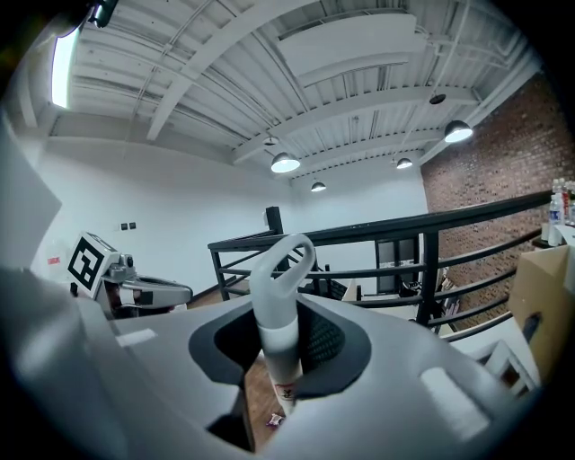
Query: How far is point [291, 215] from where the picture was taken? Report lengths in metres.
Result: Approximately 5.63 metres
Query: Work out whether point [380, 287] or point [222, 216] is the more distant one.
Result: Point [380, 287]
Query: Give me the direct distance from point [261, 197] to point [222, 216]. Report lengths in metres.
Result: Approximately 1.56 metres
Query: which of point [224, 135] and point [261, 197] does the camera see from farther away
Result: Point [261, 197]
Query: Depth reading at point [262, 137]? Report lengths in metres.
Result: Approximately 2.51 metres
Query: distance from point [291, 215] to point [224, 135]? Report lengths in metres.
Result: Approximately 3.88 metres
